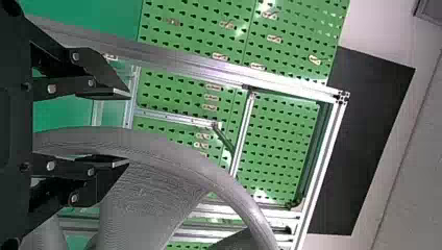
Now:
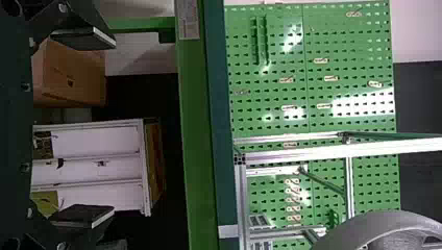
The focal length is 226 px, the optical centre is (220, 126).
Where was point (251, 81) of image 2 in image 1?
[187, 13]
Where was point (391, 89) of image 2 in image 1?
[327, 70]
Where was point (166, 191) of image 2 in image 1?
hidden
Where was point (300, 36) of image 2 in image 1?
out of view
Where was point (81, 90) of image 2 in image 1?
out of view
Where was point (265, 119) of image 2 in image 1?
hidden
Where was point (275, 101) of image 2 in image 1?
[208, 45]
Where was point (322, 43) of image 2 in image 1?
out of view
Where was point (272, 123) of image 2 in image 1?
hidden
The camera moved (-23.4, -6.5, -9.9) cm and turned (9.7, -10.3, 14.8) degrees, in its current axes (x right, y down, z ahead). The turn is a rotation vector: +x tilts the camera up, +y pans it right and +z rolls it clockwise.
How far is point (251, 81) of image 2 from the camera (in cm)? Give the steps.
Same point in image 1: (187, 13)
Lens distortion: small
Without the rotation = (187, 13) rotated by (-9.7, 10.3, -14.8) degrees = (207, 65)
Parallax in x = 207 − 251 = -44 px
Pixels from centre = 207 − 220 = -13 px
Depth = (focal length × move right − pixels from centre × move ahead) ÷ parallax = (226 × (-23.4) − (-13) × (-9.9)) ÷ (-44) = (-5288.4 − 128.7) ÷ (-44) = -5417.1 ÷ (-44) = 123.1 cm
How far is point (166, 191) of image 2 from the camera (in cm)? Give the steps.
Same point in image 1: hidden, so can't triangulate
Estimated depth ≈ 122.6 cm
